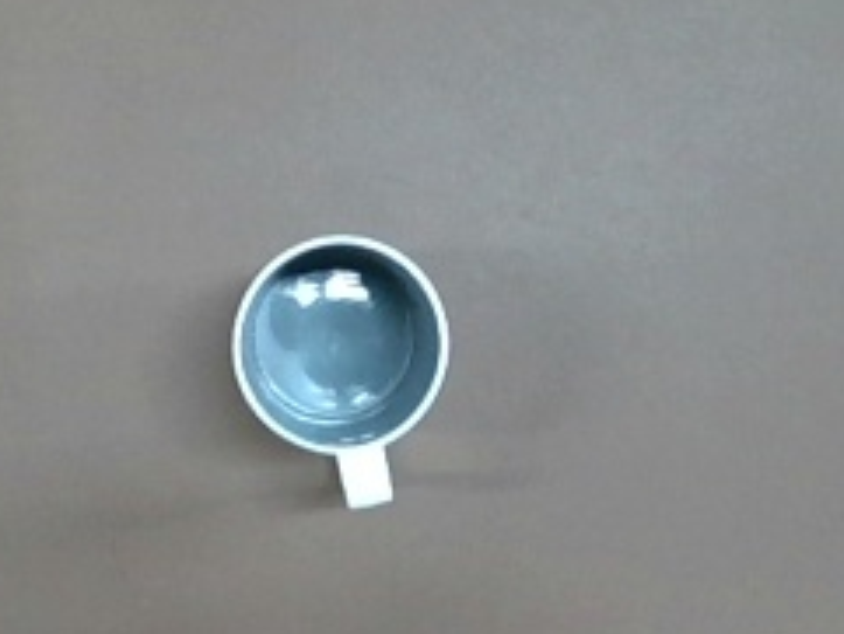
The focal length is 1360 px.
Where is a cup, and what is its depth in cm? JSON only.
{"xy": [341, 327], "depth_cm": 59.7}
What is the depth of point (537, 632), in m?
0.63
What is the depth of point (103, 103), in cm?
59.8
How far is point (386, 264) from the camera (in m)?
0.56
